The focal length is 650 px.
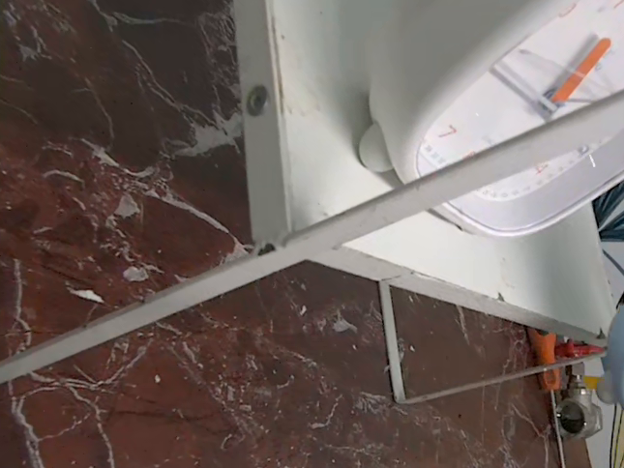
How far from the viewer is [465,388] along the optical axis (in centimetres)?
54.0

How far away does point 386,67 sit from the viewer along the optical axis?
0.576 ft

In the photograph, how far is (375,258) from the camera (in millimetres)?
180

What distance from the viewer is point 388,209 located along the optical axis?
140 millimetres

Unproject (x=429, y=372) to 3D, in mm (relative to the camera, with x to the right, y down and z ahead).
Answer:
(96, 104, 500)

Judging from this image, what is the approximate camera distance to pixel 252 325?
373 millimetres

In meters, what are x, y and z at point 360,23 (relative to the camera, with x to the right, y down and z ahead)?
(0.018, -0.063, 0.214)

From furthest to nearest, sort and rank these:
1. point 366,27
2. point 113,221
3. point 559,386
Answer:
point 559,386, point 113,221, point 366,27

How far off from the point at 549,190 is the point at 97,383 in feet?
0.663

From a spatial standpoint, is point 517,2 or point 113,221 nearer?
point 517,2

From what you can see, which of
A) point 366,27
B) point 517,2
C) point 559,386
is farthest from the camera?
point 559,386

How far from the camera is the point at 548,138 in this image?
0.381 feet

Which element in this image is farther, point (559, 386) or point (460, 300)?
point (559, 386)

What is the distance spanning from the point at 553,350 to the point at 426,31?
0.586 meters

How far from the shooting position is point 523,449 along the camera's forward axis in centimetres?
59.5

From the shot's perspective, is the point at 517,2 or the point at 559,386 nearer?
the point at 517,2

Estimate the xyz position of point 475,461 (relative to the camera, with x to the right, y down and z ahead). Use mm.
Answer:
(139, 178, 515)

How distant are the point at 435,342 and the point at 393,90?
1.248 ft

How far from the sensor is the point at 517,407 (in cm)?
60.8

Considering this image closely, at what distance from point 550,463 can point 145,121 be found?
1.673 feet

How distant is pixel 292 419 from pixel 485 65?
0.263m

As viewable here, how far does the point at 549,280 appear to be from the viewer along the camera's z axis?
11.52 inches

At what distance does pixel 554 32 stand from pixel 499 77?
0.057ft
